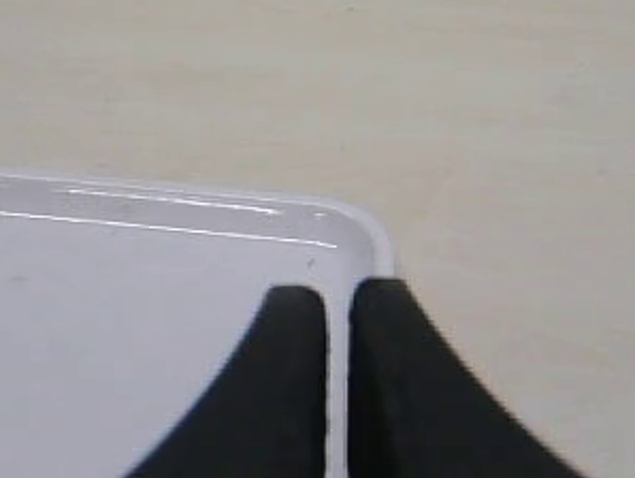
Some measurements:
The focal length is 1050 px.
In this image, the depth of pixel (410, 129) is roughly 47.1 cm.
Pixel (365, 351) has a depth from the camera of 10.0 cm.
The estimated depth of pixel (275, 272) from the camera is 40.5 cm.
